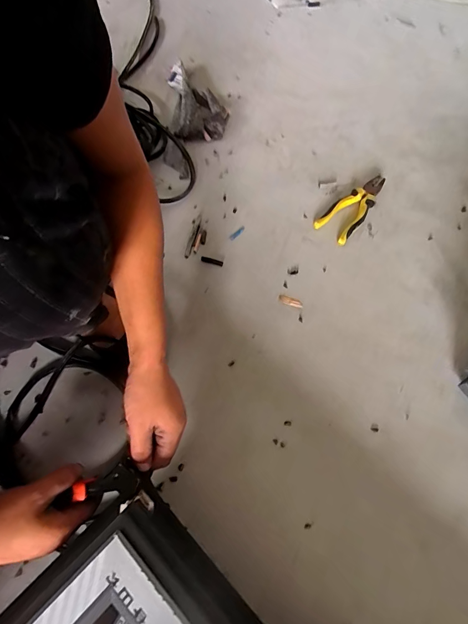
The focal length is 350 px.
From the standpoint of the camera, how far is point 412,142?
77.6cm

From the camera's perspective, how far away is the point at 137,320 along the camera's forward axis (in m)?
0.37

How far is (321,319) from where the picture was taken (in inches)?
23.23

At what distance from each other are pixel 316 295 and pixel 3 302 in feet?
1.70

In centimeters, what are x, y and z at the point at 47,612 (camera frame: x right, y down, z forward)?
(-15.7, 25.3, 29.1)

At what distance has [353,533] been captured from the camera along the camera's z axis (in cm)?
45.7

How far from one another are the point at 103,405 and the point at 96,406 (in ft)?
0.04

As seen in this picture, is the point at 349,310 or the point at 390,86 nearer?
the point at 349,310

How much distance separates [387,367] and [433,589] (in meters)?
0.29

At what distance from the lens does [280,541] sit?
45.3 cm

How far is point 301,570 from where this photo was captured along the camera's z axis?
1.443 feet

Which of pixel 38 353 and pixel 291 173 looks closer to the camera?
pixel 38 353

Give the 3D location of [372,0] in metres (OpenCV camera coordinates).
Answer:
(0.396, -0.888, 0.985)

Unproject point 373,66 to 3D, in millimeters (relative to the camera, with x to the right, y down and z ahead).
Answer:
(356, -626, 881)

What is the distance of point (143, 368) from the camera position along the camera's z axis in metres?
0.37

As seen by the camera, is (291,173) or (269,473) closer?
(269,473)

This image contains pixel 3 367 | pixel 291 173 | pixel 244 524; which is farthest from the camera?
pixel 291 173

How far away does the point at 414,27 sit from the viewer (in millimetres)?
958

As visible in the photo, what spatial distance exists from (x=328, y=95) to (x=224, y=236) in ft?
1.53

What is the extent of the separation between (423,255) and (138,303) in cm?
55.6

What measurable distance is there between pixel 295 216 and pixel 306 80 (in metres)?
0.44

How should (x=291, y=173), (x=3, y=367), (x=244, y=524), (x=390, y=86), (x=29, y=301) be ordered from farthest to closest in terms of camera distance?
(x=390, y=86)
(x=291, y=173)
(x=3, y=367)
(x=244, y=524)
(x=29, y=301)

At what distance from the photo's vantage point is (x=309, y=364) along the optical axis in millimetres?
556
